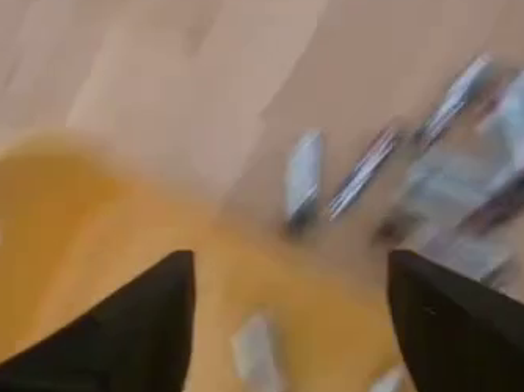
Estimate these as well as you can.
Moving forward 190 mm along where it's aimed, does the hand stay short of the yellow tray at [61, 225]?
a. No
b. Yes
a
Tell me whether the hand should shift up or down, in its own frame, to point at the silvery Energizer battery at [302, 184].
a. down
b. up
a
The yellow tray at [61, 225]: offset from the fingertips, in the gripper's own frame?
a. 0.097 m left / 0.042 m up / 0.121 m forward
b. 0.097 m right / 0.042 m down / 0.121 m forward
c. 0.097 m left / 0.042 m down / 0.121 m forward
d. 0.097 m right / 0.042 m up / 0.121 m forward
c
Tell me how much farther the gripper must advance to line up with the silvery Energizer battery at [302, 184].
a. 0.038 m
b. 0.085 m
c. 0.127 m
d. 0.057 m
c
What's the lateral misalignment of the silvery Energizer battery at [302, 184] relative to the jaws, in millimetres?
16 mm right
